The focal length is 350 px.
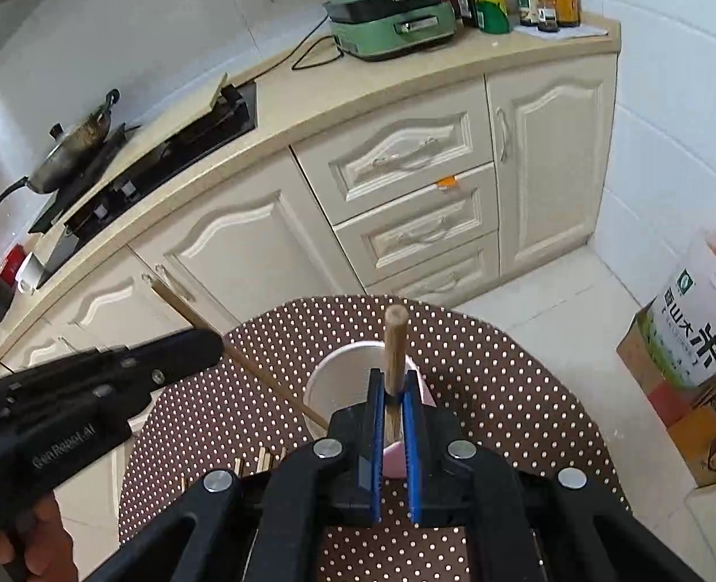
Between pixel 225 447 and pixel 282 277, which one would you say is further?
pixel 282 277

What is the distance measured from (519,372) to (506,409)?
0.037 metres

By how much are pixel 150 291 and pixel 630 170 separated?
126.4 centimetres

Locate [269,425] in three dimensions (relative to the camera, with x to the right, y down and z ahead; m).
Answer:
(-0.093, 0.136, 0.336)

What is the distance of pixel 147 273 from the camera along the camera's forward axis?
68.8 centimetres

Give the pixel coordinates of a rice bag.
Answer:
(701,315)

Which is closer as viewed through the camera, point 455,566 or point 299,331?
point 455,566

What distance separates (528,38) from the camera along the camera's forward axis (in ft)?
1.841

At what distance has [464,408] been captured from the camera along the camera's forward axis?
11.21 inches

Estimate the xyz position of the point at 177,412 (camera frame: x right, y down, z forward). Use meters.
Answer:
(-0.228, 0.149, 0.383)

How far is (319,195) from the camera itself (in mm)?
683

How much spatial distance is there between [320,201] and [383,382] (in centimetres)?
62.6

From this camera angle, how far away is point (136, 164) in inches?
25.70

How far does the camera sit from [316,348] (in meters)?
0.373

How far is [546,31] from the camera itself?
567mm

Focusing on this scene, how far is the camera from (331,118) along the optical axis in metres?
0.565

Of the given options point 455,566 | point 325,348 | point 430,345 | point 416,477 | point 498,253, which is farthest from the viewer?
point 498,253

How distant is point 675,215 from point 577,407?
0.761 m
